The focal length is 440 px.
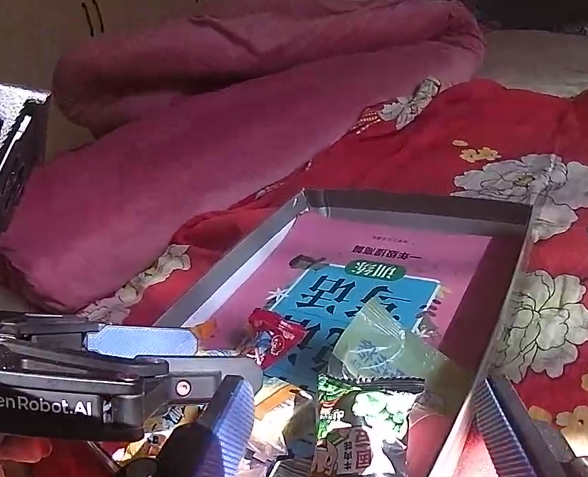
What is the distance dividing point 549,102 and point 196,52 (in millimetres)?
640

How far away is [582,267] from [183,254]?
1.252ft

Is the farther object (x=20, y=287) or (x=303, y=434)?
(x=20, y=287)

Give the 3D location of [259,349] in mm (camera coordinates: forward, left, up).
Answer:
(253, 22, -65)

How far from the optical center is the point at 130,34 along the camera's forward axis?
2.623ft

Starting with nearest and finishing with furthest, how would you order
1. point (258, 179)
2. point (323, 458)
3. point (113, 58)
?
point (323, 458), point (258, 179), point (113, 58)

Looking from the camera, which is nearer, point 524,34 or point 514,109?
point 514,109

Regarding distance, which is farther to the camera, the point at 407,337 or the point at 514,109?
the point at 514,109

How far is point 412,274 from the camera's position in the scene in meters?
0.313

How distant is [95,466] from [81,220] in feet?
0.919

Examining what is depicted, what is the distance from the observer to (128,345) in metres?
0.210

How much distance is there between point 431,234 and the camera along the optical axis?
34.6 cm

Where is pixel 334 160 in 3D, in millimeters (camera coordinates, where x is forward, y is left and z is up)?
(528, -48, 97)

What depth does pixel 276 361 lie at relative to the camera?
0.280 metres

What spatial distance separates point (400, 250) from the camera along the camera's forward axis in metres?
0.342

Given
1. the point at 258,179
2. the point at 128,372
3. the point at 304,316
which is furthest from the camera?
the point at 258,179

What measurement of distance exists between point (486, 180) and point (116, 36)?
31.51 inches

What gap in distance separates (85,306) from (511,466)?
1.554 ft

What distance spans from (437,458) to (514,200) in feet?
0.904

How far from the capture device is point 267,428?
0.644 feet

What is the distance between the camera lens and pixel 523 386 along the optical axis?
0.200 m

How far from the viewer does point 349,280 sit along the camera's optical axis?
329 mm

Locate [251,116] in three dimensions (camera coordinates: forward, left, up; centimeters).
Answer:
(60.0, 6.4, 17.3)
